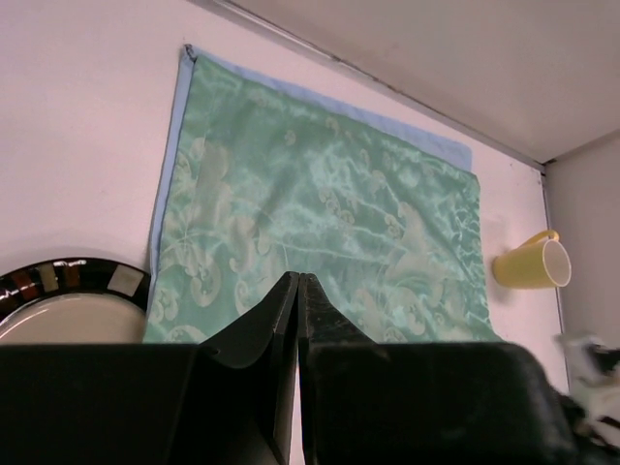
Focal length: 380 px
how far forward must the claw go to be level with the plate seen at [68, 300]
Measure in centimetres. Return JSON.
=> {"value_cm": 9.5}
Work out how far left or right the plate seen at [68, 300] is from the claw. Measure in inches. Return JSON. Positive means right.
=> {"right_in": -8.8}
